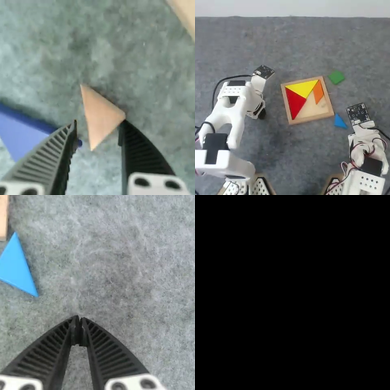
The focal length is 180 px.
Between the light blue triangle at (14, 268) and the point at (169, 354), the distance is sixteen centimetres.
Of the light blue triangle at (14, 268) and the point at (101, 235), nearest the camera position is the light blue triangle at (14, 268).
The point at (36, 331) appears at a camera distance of fourteen centimetres.
